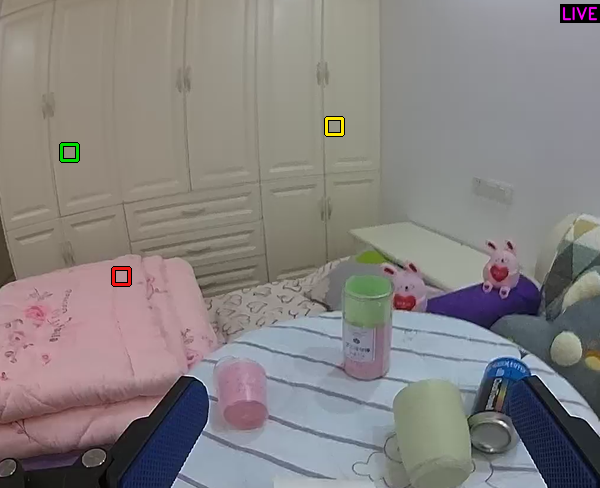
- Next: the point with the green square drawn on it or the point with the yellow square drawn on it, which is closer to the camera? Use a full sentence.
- In this photo, of the point with the green square drawn on it and the point with the yellow square drawn on it, the one closer to the camera is the point with the green square drawn on it.
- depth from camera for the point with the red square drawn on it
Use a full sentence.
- From where the picture was taken, the point with the red square drawn on it is about 1.32 m away.
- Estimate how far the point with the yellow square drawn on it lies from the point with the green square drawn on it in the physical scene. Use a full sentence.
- The direct distance between the point with the green square drawn on it and the point with the yellow square drawn on it works out to 1.54 m.
